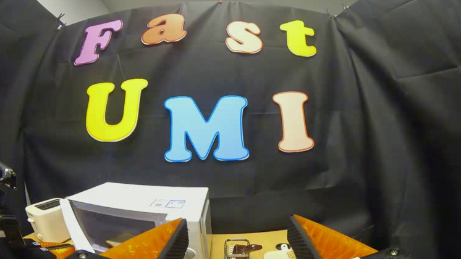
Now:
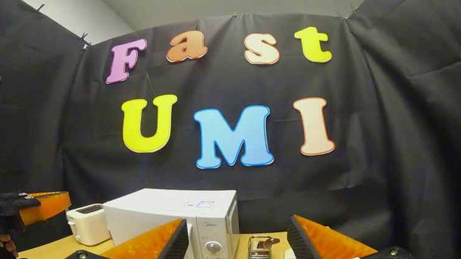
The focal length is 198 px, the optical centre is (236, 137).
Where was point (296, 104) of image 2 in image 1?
[276, 97]
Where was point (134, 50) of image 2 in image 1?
[108, 31]
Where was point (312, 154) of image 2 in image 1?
[290, 151]
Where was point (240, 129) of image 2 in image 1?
[214, 120]
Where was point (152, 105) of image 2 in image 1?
[120, 89]
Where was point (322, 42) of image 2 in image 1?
[307, 37]
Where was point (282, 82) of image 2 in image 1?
[262, 74]
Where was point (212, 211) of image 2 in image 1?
[183, 210]
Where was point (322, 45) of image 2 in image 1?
[308, 39]
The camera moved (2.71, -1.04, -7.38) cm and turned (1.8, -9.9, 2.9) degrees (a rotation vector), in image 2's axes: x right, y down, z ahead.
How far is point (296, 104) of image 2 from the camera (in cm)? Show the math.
Same point in image 1: (276, 97)
Lens distortion: too large to triangulate
Estimated depth ≈ 87.2 cm
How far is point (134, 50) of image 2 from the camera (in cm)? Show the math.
Same point in image 1: (108, 31)
Lens distortion: too large to triangulate
Estimated depth ≈ 96.0 cm
